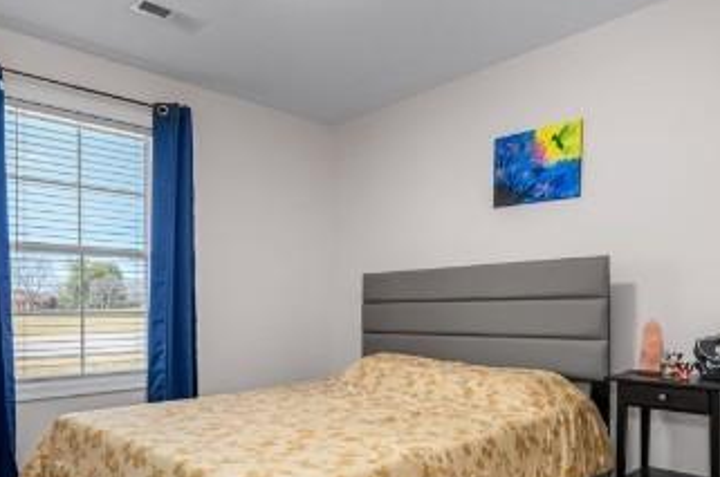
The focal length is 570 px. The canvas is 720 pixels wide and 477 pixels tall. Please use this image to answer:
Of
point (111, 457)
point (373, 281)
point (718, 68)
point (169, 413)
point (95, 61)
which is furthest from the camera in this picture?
point (373, 281)

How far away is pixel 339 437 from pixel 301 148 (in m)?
3.27

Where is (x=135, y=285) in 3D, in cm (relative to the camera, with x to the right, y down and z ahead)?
(-158, 34, 390)

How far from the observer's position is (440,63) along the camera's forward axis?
404 centimetres

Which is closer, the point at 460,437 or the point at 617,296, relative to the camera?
the point at 460,437

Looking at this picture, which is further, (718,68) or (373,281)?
(373,281)

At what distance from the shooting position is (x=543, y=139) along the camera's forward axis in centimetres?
375

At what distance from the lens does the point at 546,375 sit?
305 centimetres

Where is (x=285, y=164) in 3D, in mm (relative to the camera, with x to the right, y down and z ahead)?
(-631, -599, 4856)

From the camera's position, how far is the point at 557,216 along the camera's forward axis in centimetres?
365

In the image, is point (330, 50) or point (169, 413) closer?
point (169, 413)

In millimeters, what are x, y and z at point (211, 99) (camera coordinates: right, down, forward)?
(-1131, -1031, 4410)

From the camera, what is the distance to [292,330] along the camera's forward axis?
475 centimetres

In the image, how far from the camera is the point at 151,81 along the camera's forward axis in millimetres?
4056

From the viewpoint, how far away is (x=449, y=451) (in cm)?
208

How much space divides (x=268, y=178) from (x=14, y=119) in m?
1.84

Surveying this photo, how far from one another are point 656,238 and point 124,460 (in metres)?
2.93

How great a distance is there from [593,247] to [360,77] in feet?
6.55

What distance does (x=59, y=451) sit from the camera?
2463 mm

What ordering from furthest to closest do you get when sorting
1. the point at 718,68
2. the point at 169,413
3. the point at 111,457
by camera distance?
the point at 718,68, the point at 169,413, the point at 111,457

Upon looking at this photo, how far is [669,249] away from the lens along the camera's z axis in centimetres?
319

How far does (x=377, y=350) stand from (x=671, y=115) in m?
2.42

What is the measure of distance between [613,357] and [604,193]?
97 cm
